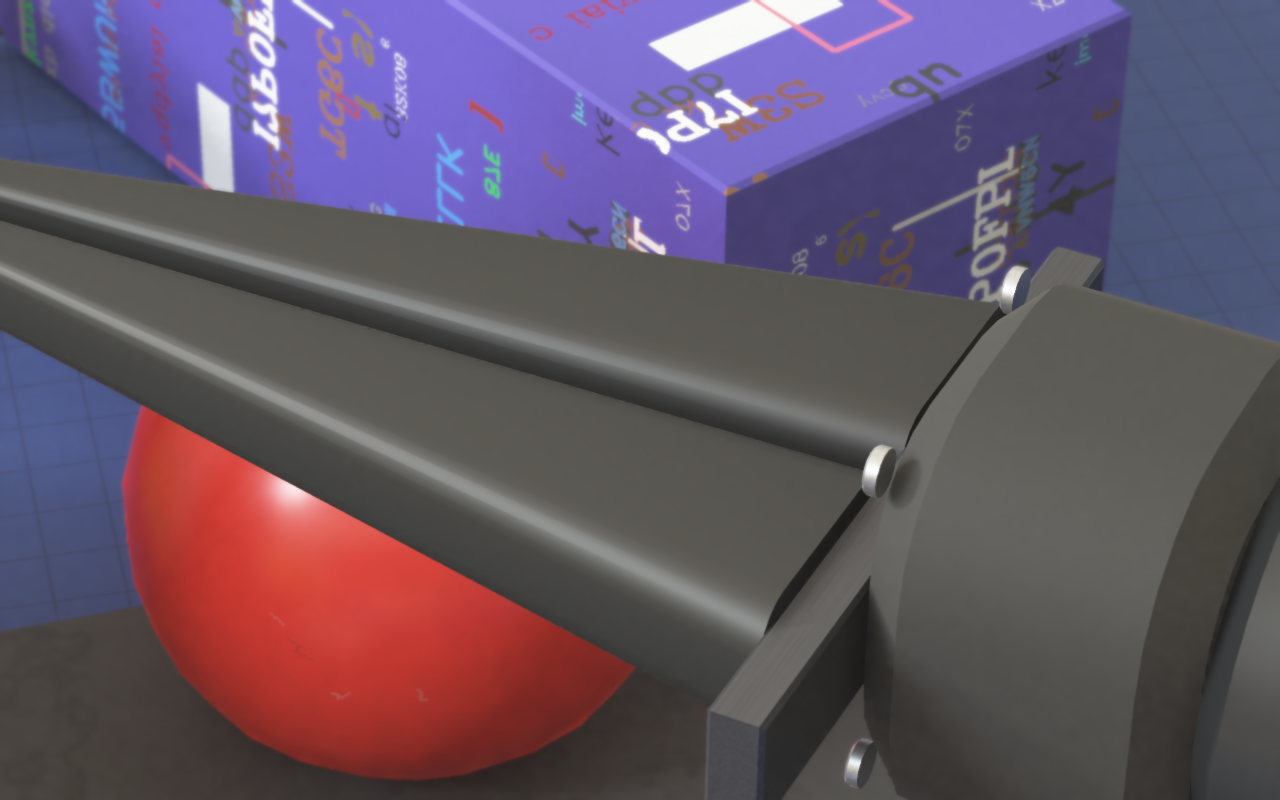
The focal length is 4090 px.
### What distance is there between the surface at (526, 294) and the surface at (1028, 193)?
Straight line: 189 millimeters.

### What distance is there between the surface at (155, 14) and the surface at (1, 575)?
Straight line: 112 millimeters.

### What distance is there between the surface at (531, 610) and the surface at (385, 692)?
Straight line: 131 millimeters.

